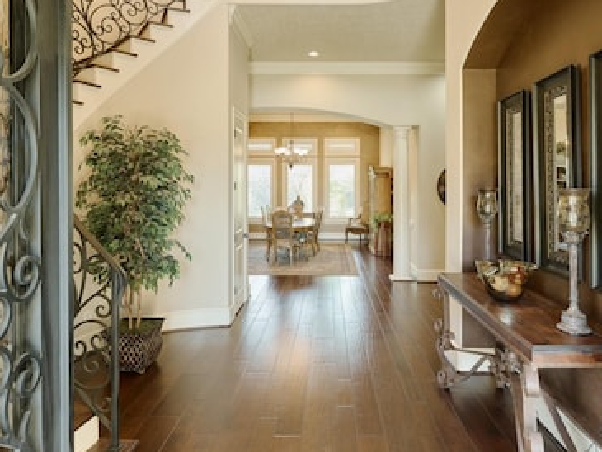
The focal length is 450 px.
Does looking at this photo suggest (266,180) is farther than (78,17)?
Yes

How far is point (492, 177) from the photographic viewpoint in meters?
3.23

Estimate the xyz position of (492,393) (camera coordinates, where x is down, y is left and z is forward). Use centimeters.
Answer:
(117, -136, 318)

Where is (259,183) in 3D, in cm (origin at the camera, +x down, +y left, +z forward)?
(-121, 110, 1238)

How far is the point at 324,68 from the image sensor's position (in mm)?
6440

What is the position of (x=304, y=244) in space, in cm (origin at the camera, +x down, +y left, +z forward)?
(38, -11, 991)

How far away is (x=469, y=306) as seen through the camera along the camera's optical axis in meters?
2.59

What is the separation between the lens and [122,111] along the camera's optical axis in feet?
15.2

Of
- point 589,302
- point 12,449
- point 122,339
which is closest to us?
point 12,449

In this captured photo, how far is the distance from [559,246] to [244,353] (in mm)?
2698

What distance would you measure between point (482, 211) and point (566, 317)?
122 centimetres

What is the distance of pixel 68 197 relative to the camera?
135 centimetres

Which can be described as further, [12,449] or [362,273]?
[362,273]

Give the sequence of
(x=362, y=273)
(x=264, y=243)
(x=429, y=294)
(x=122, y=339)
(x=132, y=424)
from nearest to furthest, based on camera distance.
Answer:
1. (x=132, y=424)
2. (x=122, y=339)
3. (x=429, y=294)
4. (x=362, y=273)
5. (x=264, y=243)

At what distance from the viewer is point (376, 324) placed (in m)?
4.84

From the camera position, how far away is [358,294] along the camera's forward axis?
6185 mm

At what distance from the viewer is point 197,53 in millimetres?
4622

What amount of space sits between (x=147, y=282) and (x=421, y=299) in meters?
3.49

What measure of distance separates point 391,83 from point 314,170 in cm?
579

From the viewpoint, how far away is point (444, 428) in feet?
9.08

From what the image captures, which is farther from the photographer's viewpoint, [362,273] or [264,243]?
[264,243]

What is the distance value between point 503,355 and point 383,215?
21.7 ft

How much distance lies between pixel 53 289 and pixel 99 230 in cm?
271
